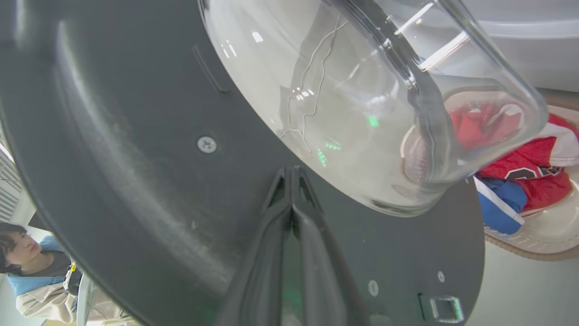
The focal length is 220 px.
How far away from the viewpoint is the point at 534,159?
0.372 m

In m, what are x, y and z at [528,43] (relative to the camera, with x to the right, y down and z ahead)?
(0.366, -0.178, 0.317)

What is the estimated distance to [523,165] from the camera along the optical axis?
0.382m

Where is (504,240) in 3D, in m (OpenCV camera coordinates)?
(0.355, 0.132, 0.349)

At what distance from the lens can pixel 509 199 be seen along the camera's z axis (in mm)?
393

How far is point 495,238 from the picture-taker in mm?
356

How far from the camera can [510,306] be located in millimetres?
409

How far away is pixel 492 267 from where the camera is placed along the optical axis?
0.449m

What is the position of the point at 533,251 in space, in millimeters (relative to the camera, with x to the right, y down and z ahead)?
(354, 132, 299)

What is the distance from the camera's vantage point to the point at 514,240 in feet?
1.138

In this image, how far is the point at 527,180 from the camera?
39.3 centimetres

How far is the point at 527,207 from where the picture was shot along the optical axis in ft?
1.289
